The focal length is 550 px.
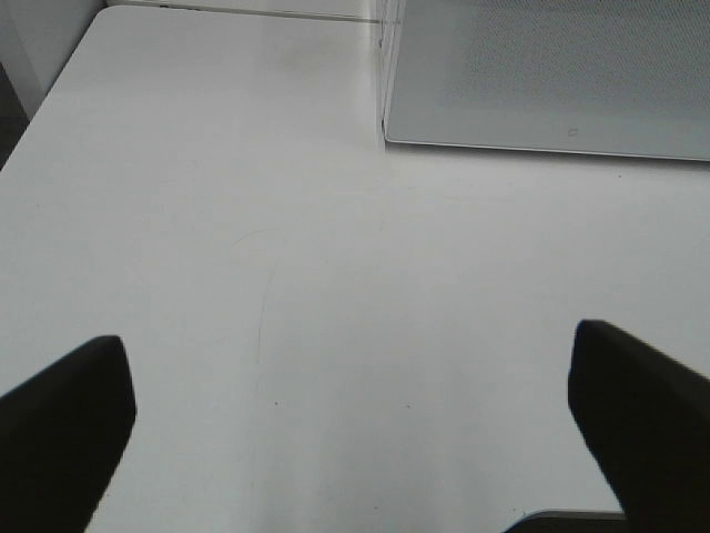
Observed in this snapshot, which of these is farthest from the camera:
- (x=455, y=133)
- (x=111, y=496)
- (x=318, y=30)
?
(x=318, y=30)

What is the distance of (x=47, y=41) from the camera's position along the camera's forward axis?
1.841ft

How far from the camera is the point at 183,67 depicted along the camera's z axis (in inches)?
23.96

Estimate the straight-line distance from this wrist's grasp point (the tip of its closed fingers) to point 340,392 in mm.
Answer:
271

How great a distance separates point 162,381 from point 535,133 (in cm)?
38.9

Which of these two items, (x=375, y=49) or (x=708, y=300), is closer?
(x=708, y=300)

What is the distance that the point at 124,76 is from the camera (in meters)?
0.59

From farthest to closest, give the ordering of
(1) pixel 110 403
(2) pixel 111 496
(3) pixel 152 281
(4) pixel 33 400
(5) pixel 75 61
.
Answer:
(5) pixel 75 61, (3) pixel 152 281, (2) pixel 111 496, (1) pixel 110 403, (4) pixel 33 400

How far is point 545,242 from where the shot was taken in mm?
479

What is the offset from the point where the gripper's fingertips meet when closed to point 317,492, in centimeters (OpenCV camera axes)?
(-2.2, 12.3, 22.0)

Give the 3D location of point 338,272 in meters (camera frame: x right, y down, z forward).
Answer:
(-0.011, 0.025, 0.446)

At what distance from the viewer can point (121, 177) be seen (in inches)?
19.63

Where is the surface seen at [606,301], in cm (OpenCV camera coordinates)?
(20.4, 4.8, 44.4)

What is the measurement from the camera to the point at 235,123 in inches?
21.83

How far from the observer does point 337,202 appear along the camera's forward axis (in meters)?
0.49

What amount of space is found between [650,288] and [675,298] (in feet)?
0.06

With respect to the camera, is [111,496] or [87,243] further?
[87,243]

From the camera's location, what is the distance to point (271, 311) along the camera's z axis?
1.377 ft

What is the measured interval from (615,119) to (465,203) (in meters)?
0.16

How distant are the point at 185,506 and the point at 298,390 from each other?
0.320ft

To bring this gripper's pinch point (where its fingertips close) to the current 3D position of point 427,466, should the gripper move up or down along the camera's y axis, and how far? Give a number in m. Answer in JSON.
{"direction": "down", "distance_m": 0.113}

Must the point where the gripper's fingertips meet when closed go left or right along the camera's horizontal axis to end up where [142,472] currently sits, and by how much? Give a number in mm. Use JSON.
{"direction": "left", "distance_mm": 130}

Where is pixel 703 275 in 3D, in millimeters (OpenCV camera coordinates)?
(296, 28, 466)

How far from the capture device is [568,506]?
0.34 metres

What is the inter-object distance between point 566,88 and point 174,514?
443 millimetres

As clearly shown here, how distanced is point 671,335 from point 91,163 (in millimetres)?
513
